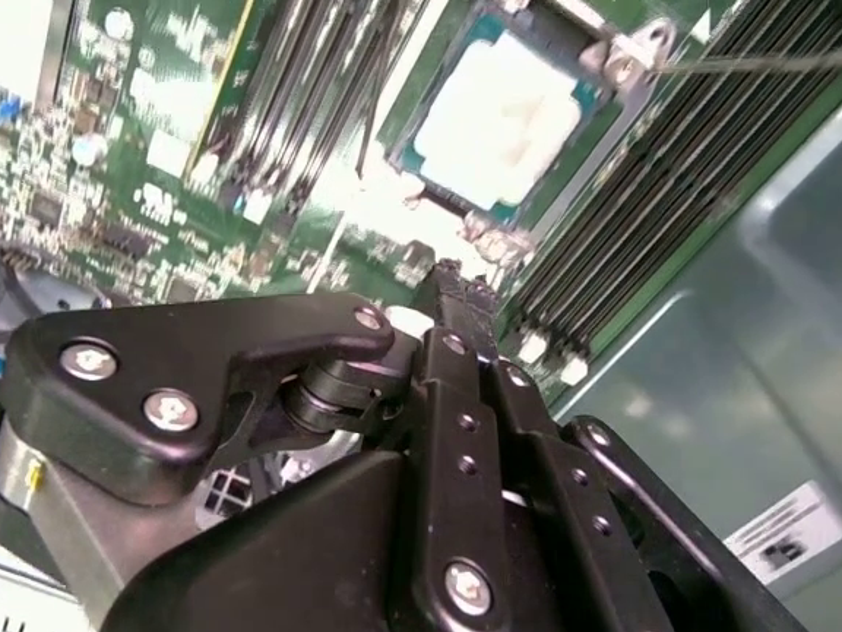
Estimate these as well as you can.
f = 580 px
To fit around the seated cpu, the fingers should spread 4.3 centimetres.
